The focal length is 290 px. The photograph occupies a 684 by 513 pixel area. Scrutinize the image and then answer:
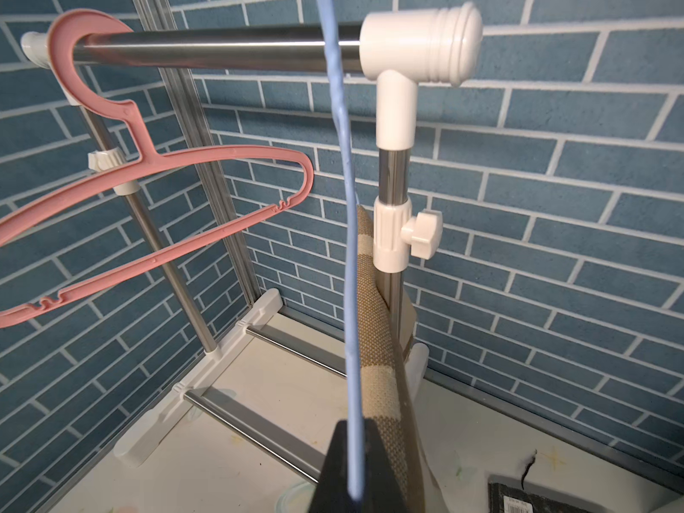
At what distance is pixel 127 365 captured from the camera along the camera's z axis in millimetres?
541

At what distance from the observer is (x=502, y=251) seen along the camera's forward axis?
14.83 inches

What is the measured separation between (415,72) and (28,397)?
63.9cm

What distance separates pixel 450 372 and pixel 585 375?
0.210m

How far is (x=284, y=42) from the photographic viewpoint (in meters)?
0.169

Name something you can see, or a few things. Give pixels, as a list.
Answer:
- scarf [378,355]
- thin light blue wire hanger [352,222]

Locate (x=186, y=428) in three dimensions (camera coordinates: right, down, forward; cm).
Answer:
(-27.7, 28.6, 51.1)

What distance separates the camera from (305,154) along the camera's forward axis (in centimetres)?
42.6

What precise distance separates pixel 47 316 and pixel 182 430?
26.5 cm

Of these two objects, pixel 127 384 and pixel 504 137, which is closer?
pixel 504 137

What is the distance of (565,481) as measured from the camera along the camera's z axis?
1.353ft

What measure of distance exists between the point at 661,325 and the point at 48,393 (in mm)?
847

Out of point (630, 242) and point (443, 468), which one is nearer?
point (630, 242)

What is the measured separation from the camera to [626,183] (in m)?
0.282

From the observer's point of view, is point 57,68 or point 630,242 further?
point 630,242

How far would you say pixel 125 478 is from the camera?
457 mm

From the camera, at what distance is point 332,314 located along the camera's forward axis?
66.2cm

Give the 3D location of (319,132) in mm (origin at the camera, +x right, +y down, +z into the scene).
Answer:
(-31, -169, 429)
